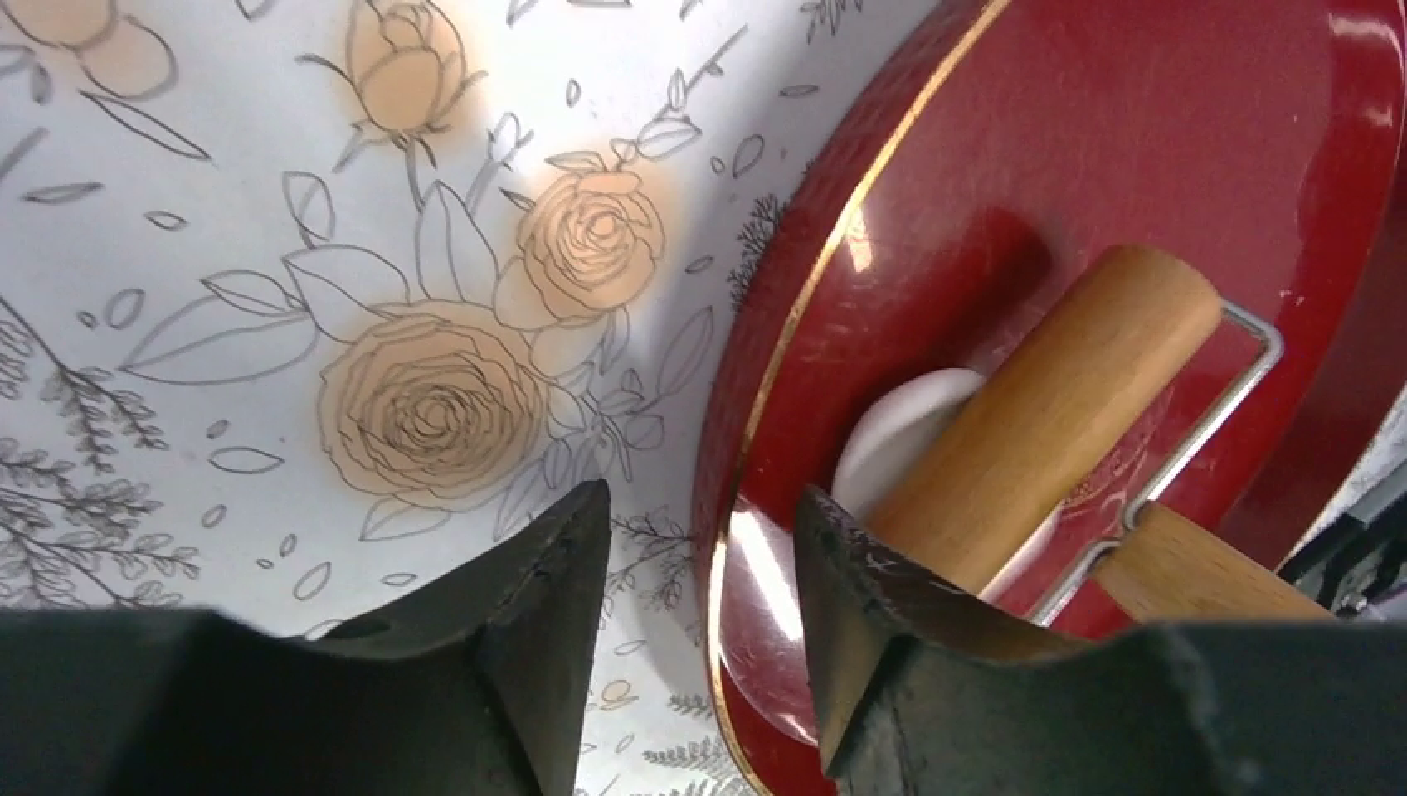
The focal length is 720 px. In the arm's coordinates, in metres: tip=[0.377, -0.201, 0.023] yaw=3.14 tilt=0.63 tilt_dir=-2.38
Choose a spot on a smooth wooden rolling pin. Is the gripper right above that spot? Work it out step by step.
Smooth wooden rolling pin: pixel (1077, 382)
Where the gripper would land: (696, 495)
Gap right in the picture ~ 0.075 m
Gap up in the picture ~ 0.021 m
Picture right, in the arm's axes = (cos(yaw), sin(yaw)) = (cos(3.14), sin(3.14)) = (-1.000, 0.002)
Picture up, in the arm's axes = (-sin(yaw), cos(yaw)) = (-0.002, -1.000)
Move = gap right * picture right + gap up * picture up = 0.075 * (-1.000, 0.002) + 0.021 * (-0.002, -1.000) = (-0.075, -0.021) m
Target = tip + move = (0.377, -0.201) + (-0.075, -0.021) = (0.302, -0.222) m
Length of the move = sqrt((-0.075)**2 + (-0.021)**2) = 0.078 m
Lined up (within 0.02 m)? 0.078 >= 0.02, so no
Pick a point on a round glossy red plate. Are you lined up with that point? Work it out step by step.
Round glossy red plate: pixel (1067, 128)
Where the gripper would land: (696, 495)
Gap right in the picture ~ 0.097 m
Gap up in the picture ~ 0.068 m
Picture right, in the arm's axes = (cos(yaw), sin(yaw)) = (cos(3.14), sin(3.14)) = (-1.000, 0.002)
Picture up, in the arm's axes = (-sin(yaw), cos(yaw)) = (-0.002, -1.000)
Move = gap right * picture right + gap up * picture up = 0.097 * (-1.000, 0.002) + 0.068 * (-0.002, -1.000) = (-0.097, -0.068) m
Target = tip + move = (0.377, -0.201) + (-0.097, -0.068) = (0.280, -0.269) m
Length of the move = sqrt((-0.097)**2 + (-0.068)**2) = 0.118 m
Lined up (within 0.02 m)? 0.118 >= 0.02, so no
